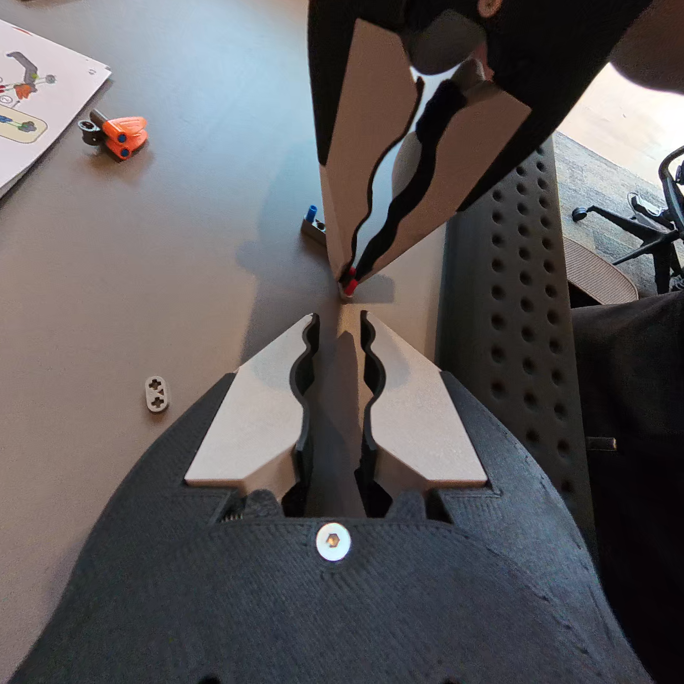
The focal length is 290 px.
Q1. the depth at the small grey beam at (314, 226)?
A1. 17.3 centimeters

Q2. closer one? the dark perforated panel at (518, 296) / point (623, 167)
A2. The dark perforated panel at (518, 296)

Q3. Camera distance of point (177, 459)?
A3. 6.8 centimeters

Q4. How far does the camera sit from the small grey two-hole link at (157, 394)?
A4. 12.5 centimeters

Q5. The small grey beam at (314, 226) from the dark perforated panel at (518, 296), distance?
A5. 14.1 centimeters

